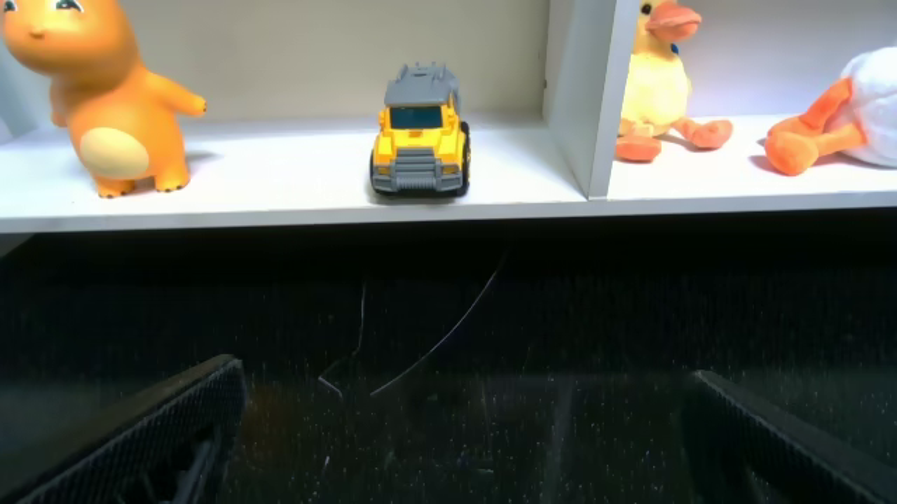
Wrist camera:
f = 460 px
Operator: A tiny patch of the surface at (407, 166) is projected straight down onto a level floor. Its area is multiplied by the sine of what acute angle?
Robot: ~34°
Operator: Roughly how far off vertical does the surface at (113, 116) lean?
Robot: ~21°
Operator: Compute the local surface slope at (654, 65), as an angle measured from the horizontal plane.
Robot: ~55°
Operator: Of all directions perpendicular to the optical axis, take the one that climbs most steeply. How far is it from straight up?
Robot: ~35°
